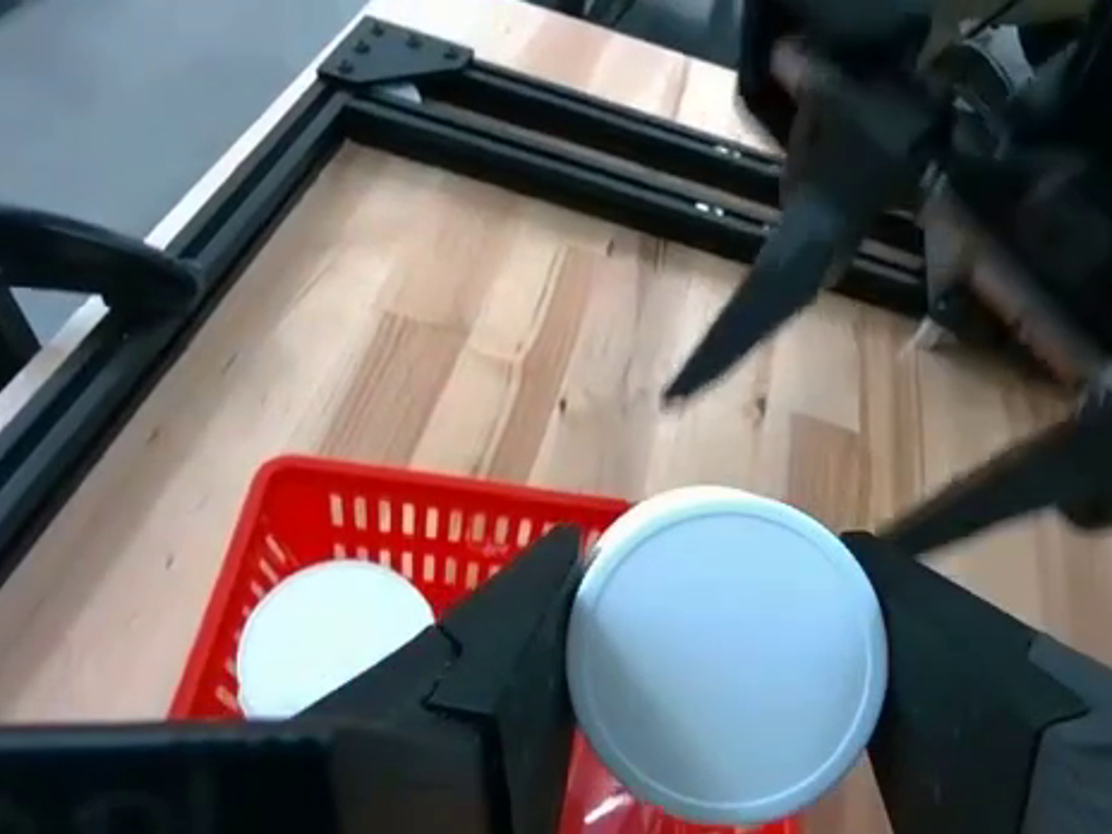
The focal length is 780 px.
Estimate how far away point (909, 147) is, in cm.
16.7
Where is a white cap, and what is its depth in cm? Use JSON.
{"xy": [727, 648], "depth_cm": 8.4}
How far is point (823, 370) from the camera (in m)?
0.37
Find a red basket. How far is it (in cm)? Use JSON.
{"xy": [439, 526], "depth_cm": 23.5}
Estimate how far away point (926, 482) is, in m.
0.35
